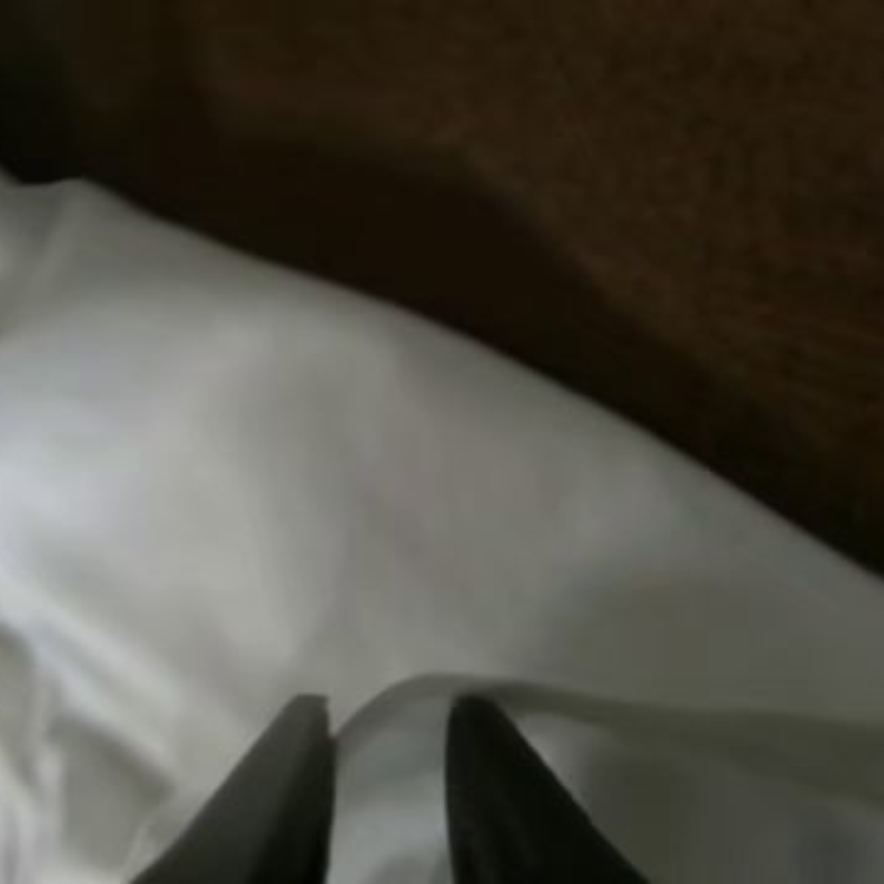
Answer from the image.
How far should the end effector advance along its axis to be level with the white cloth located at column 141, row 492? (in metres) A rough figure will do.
I'd say 0.04 m.
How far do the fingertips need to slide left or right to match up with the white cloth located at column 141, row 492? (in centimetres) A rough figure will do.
About 4 cm left, I think.
